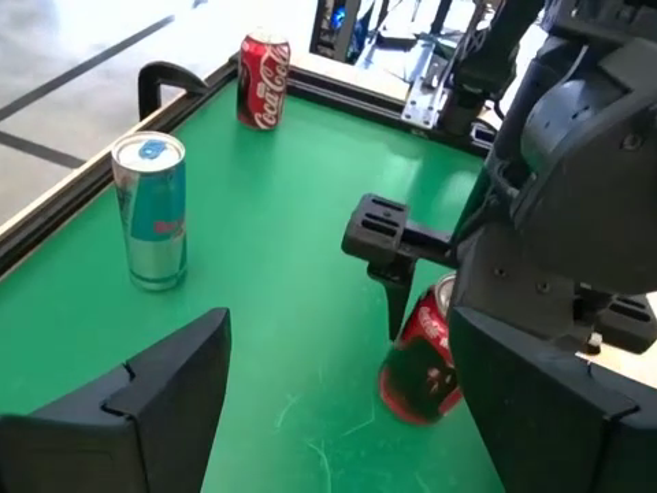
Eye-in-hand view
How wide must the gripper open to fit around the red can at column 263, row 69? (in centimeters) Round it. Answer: 7 centimeters.
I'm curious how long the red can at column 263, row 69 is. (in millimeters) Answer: 132 millimeters.
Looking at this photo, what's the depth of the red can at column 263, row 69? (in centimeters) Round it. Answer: 63 centimeters.
